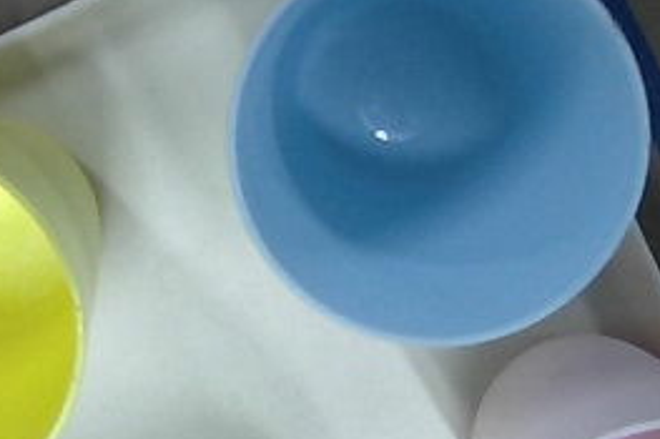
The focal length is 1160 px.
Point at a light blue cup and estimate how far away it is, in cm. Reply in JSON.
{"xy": [440, 121], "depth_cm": 27.4}
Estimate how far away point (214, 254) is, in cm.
28.3
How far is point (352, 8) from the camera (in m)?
0.27
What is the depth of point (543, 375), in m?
0.27
